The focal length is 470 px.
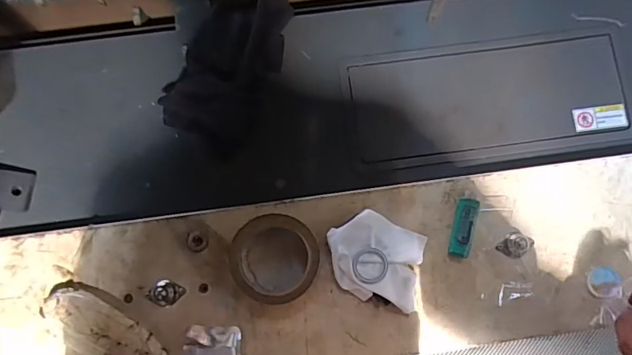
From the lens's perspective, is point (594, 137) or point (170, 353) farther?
point (594, 137)

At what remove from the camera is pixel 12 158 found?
64.4 centimetres

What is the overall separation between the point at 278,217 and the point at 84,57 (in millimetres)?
344

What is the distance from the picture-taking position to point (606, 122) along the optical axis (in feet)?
2.03

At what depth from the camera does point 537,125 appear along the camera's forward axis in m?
0.64

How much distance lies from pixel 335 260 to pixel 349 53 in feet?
0.97

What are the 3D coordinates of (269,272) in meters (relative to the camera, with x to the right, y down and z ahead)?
(-0.057, 0.119, 0.584)

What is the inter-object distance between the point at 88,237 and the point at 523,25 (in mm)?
638

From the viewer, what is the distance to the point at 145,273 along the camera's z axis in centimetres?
58.0

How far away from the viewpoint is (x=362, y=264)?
1.792 ft

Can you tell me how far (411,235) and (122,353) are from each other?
362 mm

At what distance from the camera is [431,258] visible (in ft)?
1.86

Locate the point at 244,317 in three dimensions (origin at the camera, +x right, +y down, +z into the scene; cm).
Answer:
(-8.5, 16.8, 56.1)

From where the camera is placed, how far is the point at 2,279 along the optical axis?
584mm

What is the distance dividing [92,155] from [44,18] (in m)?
0.25

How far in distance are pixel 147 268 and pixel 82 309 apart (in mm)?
81

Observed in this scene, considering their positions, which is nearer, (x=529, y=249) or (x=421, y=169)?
(x=529, y=249)

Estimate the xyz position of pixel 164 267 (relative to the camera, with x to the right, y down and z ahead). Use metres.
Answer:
(-0.183, 0.110, 0.579)

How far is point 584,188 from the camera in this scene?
0.58m

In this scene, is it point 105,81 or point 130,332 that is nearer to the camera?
point 130,332

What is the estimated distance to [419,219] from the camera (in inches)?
22.74
